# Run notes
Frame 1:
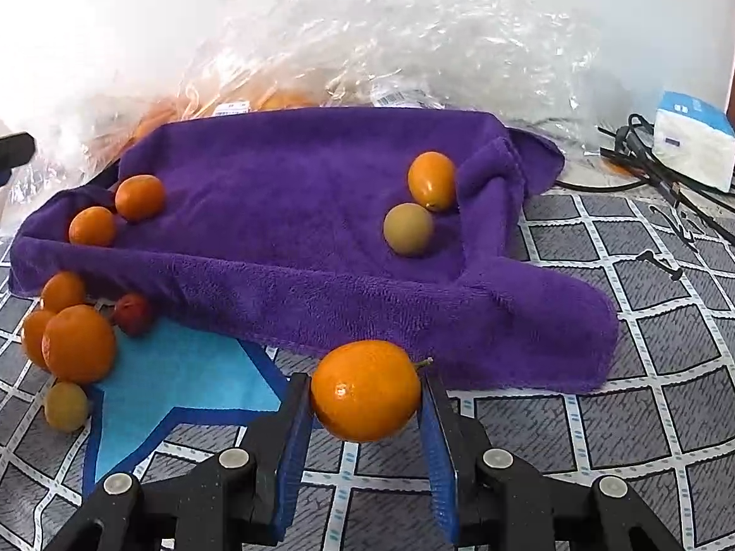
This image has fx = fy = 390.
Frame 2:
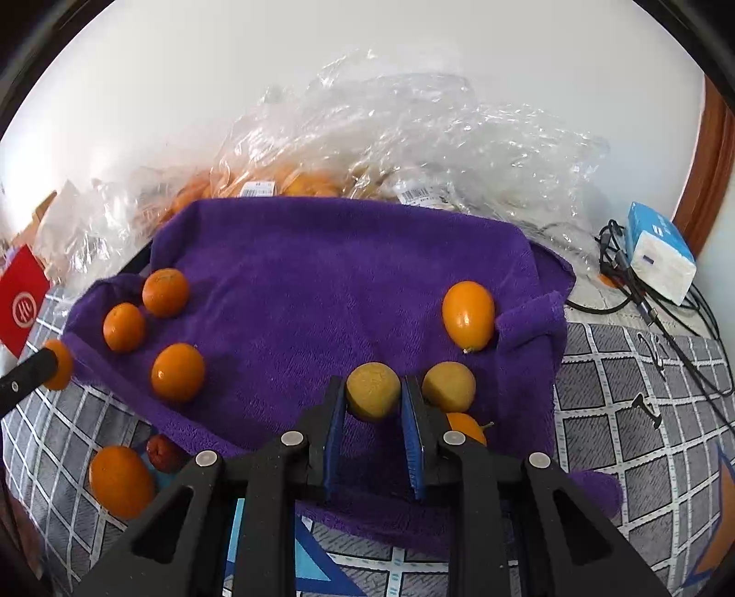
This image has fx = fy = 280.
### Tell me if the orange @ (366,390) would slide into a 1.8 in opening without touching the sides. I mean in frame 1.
yes

